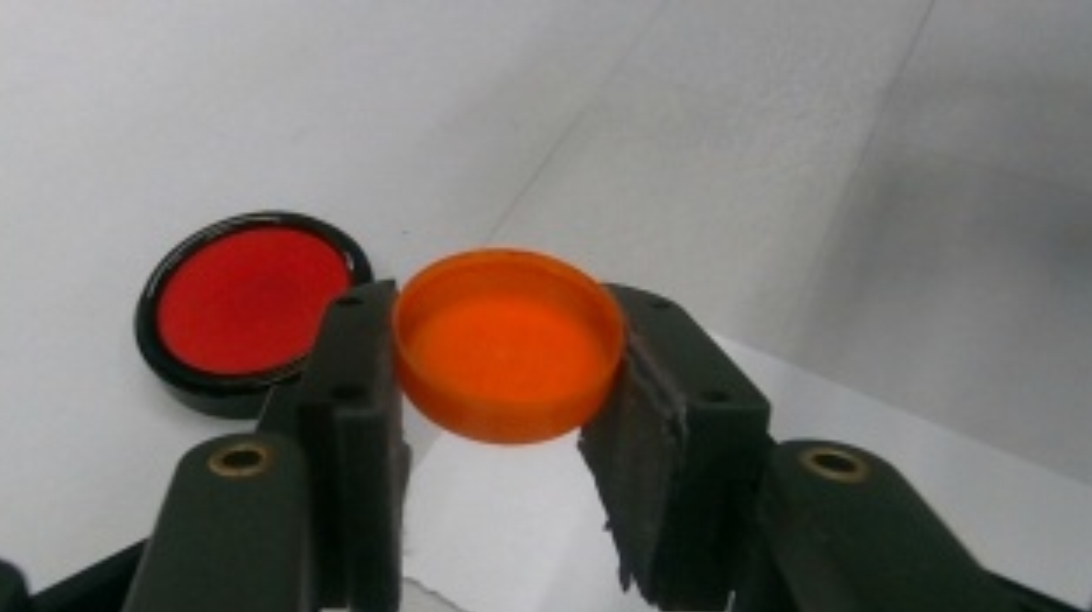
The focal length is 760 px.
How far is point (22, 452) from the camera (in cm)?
20.8
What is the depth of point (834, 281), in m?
0.222
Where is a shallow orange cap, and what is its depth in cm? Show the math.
Location: (509, 323)
Edge pixels: (397, 346), (621, 346)
Size in pixels = 621 - 397 = 224 px
Actual size ~ 2.3 cm
Depth = focal length * actual size / size in pixels = 760 * 2.3 / 224 = 7.8 cm
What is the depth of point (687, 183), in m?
0.249
